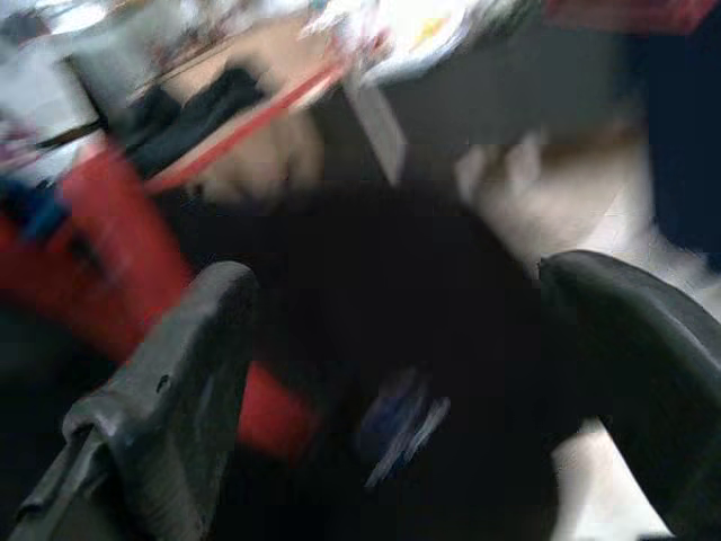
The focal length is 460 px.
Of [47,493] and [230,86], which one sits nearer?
[47,493]

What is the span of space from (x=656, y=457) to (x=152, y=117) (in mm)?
964

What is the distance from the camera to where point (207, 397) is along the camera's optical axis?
0.228ft

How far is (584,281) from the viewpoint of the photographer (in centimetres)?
8.8

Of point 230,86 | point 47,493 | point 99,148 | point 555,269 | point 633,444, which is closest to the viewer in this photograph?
point 47,493

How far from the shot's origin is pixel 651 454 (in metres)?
0.073

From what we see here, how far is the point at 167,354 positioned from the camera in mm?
67

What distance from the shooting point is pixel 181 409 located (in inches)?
2.50

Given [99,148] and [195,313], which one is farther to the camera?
[99,148]

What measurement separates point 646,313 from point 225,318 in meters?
0.071

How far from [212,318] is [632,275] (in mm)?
74

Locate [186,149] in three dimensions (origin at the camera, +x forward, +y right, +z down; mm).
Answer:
(782, -304, -196)

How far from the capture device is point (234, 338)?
0.083 metres

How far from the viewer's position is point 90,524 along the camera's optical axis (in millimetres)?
57

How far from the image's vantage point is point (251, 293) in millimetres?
99

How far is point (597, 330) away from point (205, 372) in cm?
7.1

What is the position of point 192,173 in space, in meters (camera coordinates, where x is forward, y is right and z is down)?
(0.708, -0.267, -0.140)

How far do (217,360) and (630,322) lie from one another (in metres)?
0.069

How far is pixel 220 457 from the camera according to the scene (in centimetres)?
7.6

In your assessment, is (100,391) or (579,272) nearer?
(100,391)

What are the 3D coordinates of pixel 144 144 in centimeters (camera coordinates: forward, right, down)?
(79.9, -38.5, -20.8)

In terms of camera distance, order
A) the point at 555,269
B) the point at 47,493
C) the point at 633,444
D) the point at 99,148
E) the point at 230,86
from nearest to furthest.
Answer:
the point at 47,493, the point at 633,444, the point at 555,269, the point at 99,148, the point at 230,86

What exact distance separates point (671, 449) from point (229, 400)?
0.071 meters
